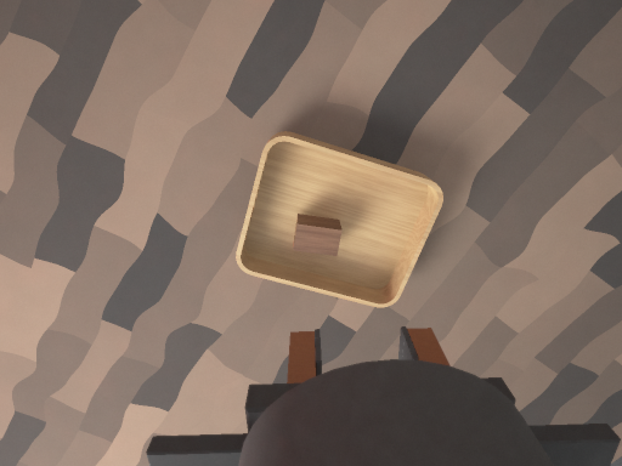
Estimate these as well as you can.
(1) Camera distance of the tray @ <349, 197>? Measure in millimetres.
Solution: That's 269 mm.
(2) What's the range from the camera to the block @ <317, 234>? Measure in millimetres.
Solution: I'd estimate 256 mm.
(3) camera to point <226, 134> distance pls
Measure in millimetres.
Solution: Approximately 253 mm.
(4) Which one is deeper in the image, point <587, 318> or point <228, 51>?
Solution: Probably point <587, 318>.
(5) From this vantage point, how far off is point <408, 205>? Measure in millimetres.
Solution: Looks like 272 mm.
